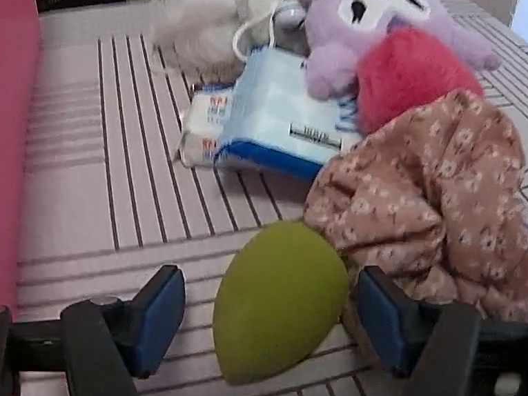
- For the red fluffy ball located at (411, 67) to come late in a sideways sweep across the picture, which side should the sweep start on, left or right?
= left
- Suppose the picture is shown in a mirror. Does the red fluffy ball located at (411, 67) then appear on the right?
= no
